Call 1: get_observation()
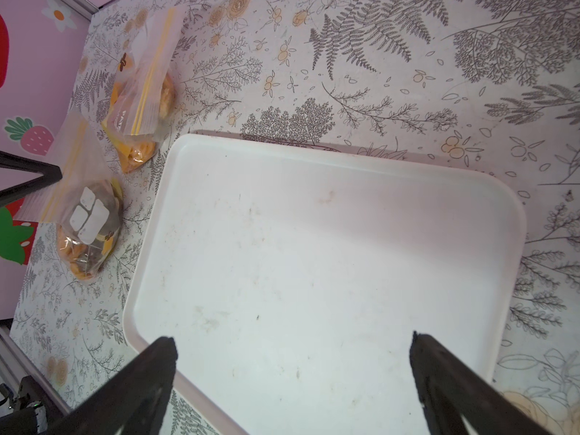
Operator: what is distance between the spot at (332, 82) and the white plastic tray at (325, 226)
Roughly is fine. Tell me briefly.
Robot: Somewhere around 14 centimetres.
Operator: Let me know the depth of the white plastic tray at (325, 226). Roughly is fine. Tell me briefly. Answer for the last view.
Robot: The camera is 23 centimetres from the white plastic tray at (325, 226).
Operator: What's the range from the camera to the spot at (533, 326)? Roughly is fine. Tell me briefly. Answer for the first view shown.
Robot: Roughly 16 centimetres from the viewpoint.
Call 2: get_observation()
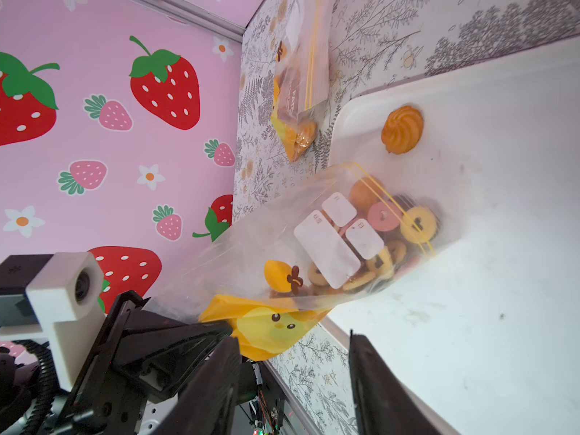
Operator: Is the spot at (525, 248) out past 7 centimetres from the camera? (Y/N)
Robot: Y
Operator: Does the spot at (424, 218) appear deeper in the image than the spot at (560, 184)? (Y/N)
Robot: Y
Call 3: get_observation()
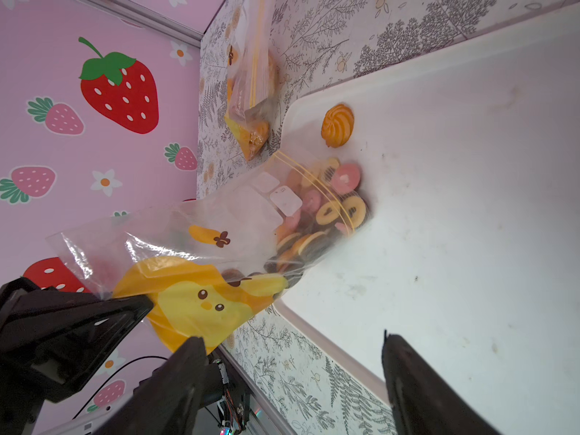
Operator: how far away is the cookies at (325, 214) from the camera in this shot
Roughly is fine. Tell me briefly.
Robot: The camera is 23 centimetres from the cookies at (325, 214).
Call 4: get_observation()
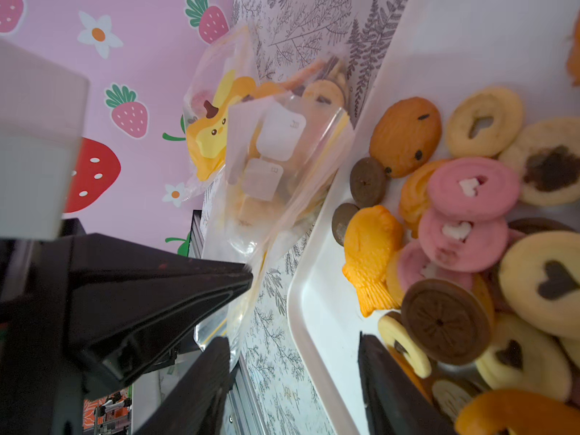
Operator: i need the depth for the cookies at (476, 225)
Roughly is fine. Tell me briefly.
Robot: Maybe 10 centimetres.
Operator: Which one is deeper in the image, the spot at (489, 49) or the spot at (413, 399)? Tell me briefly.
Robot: The spot at (489, 49) is further away.
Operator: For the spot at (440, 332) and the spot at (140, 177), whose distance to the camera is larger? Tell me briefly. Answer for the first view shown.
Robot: The spot at (140, 177) is farther.
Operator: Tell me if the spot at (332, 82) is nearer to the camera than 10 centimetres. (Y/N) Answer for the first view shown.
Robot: N
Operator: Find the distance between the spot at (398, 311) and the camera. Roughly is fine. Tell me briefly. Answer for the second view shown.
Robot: Somewhere near 24 centimetres.
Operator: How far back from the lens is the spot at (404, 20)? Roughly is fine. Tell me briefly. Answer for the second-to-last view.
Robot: 21 centimetres from the camera.
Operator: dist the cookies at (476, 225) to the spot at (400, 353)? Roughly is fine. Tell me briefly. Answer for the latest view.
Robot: They're about 7 centimetres apart.
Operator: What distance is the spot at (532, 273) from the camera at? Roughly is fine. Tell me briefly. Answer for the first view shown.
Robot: Approximately 16 centimetres.
